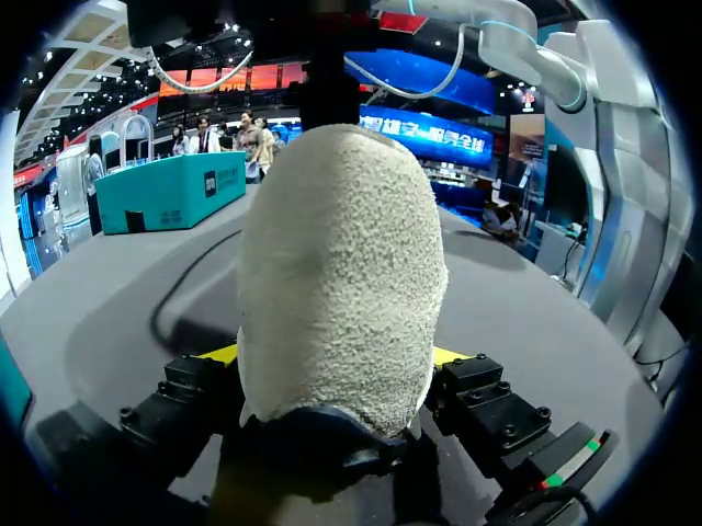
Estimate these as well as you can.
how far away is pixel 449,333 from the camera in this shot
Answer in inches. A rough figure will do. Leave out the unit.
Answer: 7
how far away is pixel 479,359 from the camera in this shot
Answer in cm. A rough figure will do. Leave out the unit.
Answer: 7
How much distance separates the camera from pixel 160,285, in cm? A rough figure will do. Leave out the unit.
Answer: 20
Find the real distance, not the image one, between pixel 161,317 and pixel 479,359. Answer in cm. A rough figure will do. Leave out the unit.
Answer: 23
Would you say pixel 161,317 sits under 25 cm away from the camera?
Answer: Yep
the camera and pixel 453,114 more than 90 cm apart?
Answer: Yep
